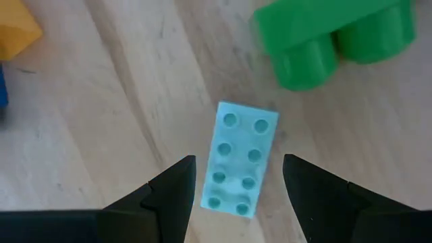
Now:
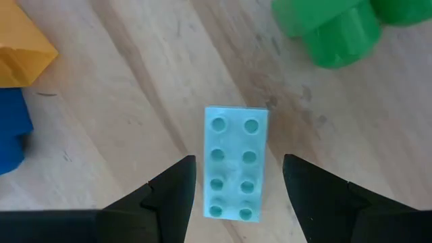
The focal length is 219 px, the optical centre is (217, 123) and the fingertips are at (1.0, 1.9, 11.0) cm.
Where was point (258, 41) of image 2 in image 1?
[234, 54]
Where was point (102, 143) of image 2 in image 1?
[74, 126]
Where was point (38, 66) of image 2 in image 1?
[19, 43]
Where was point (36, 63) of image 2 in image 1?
[17, 39]
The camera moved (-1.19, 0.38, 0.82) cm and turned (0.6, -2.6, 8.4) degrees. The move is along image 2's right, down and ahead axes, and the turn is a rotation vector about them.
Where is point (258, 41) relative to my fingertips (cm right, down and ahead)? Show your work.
Match in image 1: (234, 54)
Lens distortion: small
With the camera's turn undone = (234, 54) rotated by (-0.6, 2.6, -8.4) degrees = (234, 54)
Parallax in x = 234 − 258 = -24 px
Pixels from centre = 234 − 217 = 17 px
Depth = (focal length × move right − pixels from centre × move ahead) / parallax = (219 × (-1.19) − 17 × 0.82) / (-24) = (-260.61 − 13.94) / (-24) = -274.55 / (-24) = 11.4 cm
Right of the camera = (x − centre x) × depth / focal length = (258 − 217) × 11.4 / 219 = 2.1 cm
Down from the camera = (y − centre y) × depth / focal length = (41 − 123) × 11.4 / 219 = -4.3 cm
From the fingertips = (right, down, depth) − fingertips = (2.1, -4.3, 11.4) − (1.0, 1.9, 11.0) = (1.1, -6.2, 0.4) cm
Is that point where the fingertips would close? no
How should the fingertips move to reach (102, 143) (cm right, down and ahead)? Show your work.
Match in image 1: (74, 126)
Lens distortion: small, but the parallax is too slight for a reliable depth
Estimated depth ≈ 13.3 cm
Right of the camera = (x − centre x) × depth / focal length = (102 − 217) × 13.3 / 219 = -7.0 cm
Down from the camera = (y − centre y) × depth / focal length = (143 − 123) × 13.3 / 219 = 1.2 cm
From the fingertips = (right, down, depth) − fingertips = (-7.0, 1.2, 13.3) − (1.0, 1.9, 11.0) = (-8.0, -0.7, 2.3) cm
Is that point where the fingertips would close? no
